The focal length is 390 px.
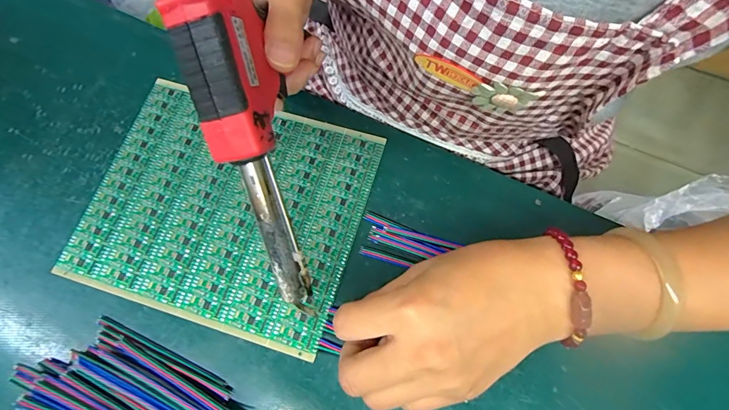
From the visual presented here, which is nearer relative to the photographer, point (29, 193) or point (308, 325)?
point (308, 325)

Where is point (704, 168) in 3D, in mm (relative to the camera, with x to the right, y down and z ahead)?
(941, -100, 1091)

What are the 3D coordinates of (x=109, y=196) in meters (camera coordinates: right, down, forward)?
(-0.188, -0.006, 0.292)

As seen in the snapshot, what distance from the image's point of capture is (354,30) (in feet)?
1.067

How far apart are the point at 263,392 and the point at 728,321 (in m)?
0.263

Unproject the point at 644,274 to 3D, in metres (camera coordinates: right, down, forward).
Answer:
(0.142, 0.035, 0.201)

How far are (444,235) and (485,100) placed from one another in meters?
0.094

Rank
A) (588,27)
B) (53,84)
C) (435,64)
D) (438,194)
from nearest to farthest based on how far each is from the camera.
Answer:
(588,27) < (435,64) < (438,194) < (53,84)

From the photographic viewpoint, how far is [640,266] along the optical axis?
0.201 meters

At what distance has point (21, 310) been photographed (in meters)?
0.268

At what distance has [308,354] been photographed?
255mm

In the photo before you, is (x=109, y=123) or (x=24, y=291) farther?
(x=109, y=123)

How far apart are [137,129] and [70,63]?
0.096 meters

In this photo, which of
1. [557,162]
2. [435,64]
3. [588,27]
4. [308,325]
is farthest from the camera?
[557,162]

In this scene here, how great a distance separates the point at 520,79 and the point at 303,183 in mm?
160

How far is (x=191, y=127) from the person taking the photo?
309mm

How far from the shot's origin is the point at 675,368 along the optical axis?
0.817 ft

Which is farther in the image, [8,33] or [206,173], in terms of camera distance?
[8,33]

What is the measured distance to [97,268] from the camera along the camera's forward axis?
276 mm

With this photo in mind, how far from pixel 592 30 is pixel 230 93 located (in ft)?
0.548

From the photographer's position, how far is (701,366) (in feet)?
0.816

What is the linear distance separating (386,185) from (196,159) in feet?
0.481

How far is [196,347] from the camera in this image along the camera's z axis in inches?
10.18
